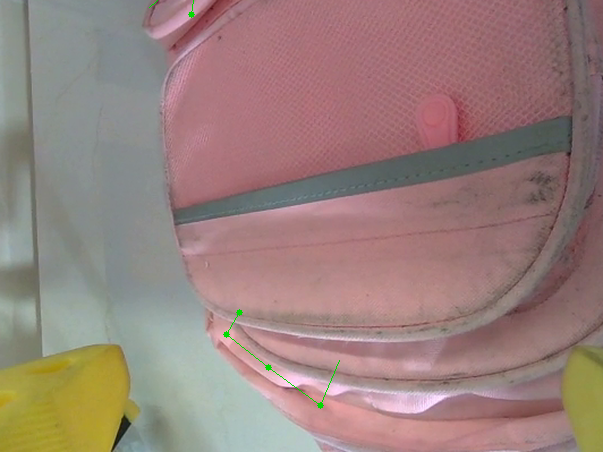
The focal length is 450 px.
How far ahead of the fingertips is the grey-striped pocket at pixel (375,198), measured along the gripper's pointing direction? 0.071 metres
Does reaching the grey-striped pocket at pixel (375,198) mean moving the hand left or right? right
